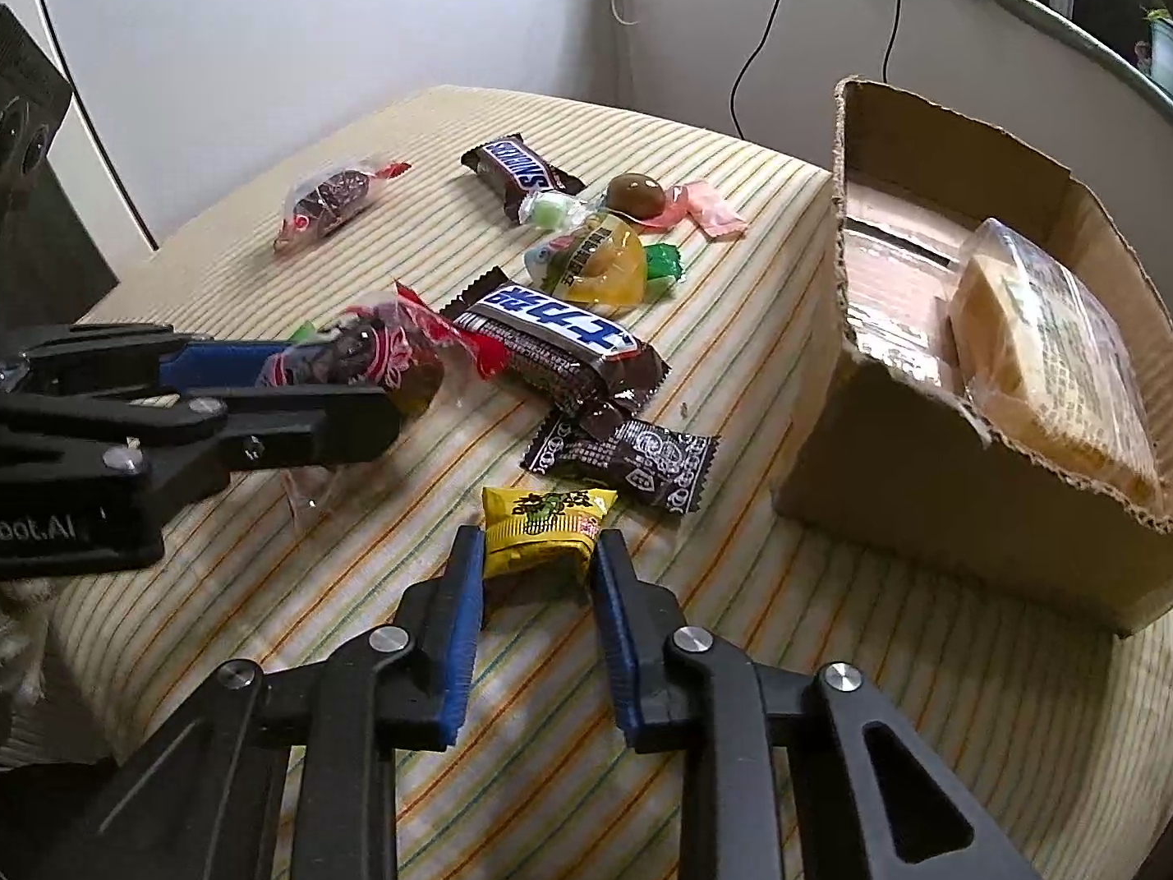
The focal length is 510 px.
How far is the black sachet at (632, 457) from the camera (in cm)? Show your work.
Physical size ≈ 5.0 cm
Edge pixels: (539, 429), (705, 480)
Apparent size = √((705 − 539)² + (480 − 429)²) = 174 px
Distance = focal length × physical size ÷ apparent size = 510 × 5.0 ÷ 174 = 14.7 cm
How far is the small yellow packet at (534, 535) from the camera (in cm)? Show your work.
Physical size ≈ 2.6 cm
Edge pixels: (485, 535), (597, 537)
Apparent size = √((597 − 485)² + (537 − 535)²) = 112 px
Distance = focal length × physical size ÷ apparent size = 510 × 2.6 ÷ 112 = 11.8 cm
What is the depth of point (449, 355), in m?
0.129
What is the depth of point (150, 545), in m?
0.061
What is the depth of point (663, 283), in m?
0.185
